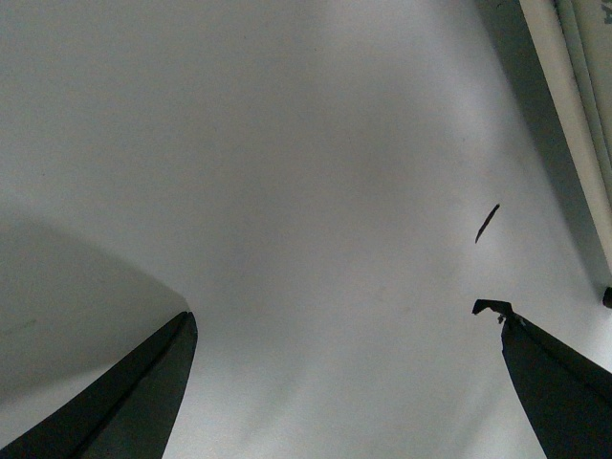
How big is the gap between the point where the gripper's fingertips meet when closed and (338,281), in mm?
26

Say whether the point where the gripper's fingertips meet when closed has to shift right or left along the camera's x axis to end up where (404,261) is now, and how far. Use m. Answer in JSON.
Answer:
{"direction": "right", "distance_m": 0.029}

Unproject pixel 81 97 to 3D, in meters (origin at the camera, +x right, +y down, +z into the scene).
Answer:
(-0.046, -0.028, 0.077)

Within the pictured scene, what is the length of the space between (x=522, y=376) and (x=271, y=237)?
7.2cm

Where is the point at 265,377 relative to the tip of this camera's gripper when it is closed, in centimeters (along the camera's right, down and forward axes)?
(-2.1, 2.2, 1.4)

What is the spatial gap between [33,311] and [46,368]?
0.044 ft

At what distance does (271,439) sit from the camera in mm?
122

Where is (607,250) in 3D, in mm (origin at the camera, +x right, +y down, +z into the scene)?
(154, 8, 193)

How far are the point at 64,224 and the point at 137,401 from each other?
0.039 m

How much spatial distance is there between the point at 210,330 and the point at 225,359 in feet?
0.034

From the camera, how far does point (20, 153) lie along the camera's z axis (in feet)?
0.240

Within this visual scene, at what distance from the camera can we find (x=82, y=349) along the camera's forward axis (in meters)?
0.086

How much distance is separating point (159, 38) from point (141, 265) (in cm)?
5.1

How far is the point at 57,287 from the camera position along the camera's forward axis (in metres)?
0.081

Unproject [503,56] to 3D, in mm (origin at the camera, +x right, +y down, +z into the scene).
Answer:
(84, -76, 161)

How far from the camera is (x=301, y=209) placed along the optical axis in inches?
4.46

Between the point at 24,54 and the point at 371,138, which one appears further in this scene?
the point at 371,138

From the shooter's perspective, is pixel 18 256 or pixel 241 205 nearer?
pixel 18 256

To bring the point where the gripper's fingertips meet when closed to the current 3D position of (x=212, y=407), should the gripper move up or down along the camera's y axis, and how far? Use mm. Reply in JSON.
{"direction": "down", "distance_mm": 27}

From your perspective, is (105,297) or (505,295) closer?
(105,297)

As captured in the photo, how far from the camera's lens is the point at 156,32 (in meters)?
0.083

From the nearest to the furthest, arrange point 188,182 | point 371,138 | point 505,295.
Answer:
point 188,182 < point 371,138 < point 505,295

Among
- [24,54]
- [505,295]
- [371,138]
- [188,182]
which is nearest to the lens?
[24,54]

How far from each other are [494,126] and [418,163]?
54 millimetres

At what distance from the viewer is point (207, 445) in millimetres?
108

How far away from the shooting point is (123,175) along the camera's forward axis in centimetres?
8.4

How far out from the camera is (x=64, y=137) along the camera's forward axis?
3.03 inches
